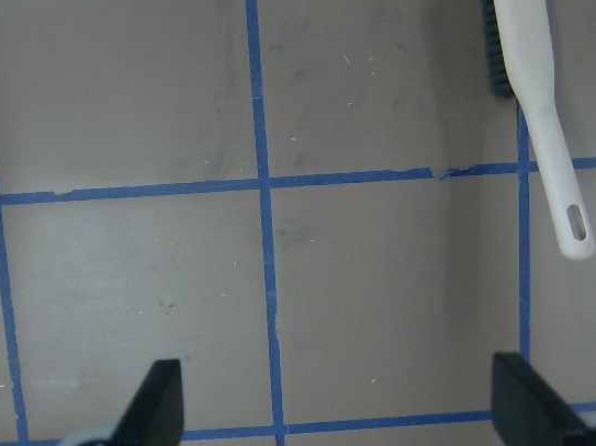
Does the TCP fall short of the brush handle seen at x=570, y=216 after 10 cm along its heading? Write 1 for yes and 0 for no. 1
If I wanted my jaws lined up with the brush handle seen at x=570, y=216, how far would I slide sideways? Something like 0.197 m right.
